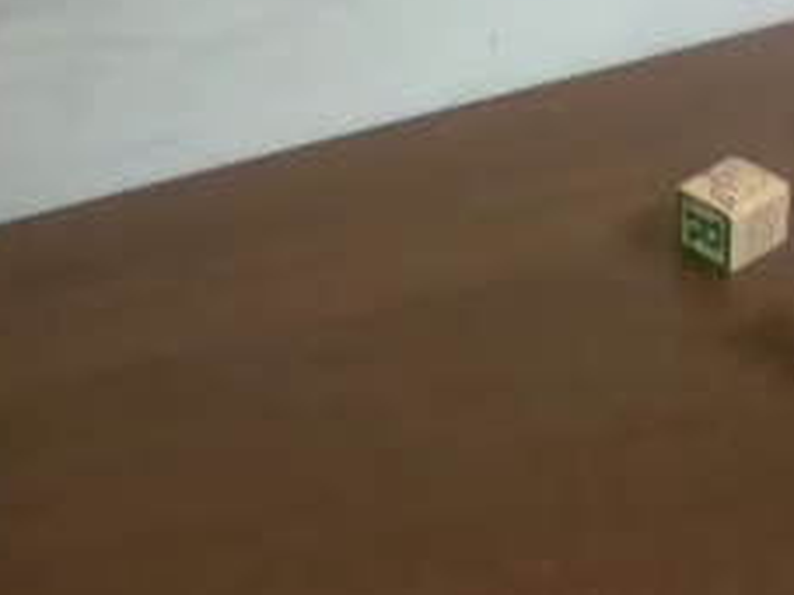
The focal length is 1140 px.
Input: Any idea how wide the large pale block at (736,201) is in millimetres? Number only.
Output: 40
